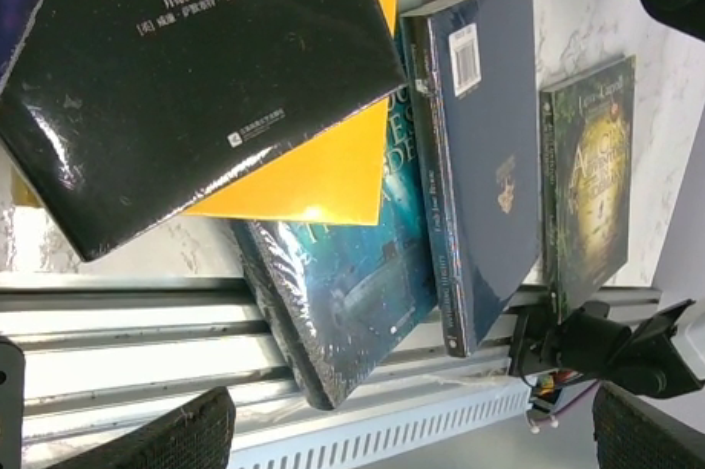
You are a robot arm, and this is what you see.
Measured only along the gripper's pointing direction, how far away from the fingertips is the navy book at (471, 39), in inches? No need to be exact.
approximately 10 inches
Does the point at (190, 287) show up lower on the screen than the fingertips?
no
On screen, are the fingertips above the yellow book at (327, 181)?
no
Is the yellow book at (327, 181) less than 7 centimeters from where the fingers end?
no
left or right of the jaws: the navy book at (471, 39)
right
